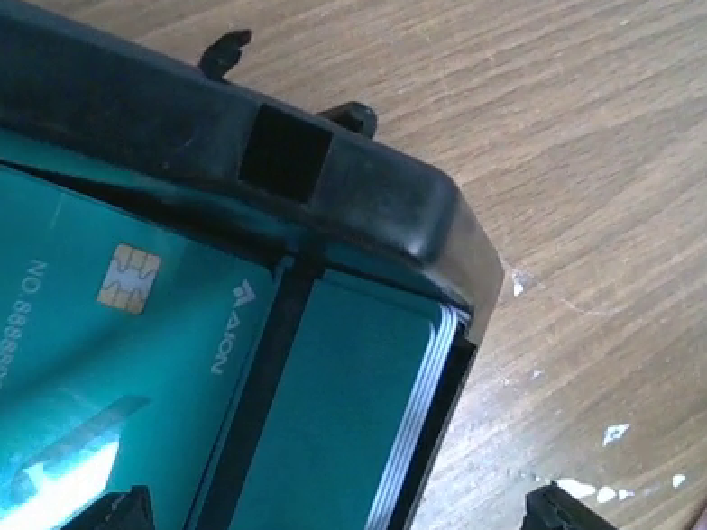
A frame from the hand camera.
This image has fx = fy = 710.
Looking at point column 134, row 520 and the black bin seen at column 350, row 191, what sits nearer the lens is the black bin seen at column 350, row 191.
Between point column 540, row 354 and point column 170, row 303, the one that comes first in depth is point column 170, row 303.
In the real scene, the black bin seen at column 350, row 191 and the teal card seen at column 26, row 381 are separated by 0.081 m, point to point.
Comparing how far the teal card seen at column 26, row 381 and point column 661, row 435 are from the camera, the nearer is the teal card seen at column 26, row 381.
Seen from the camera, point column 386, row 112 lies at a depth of 0.148 m.
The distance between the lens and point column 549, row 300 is 0.167 m.
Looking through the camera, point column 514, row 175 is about 0.160 m away.
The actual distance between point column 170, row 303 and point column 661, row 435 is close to 0.132 m.
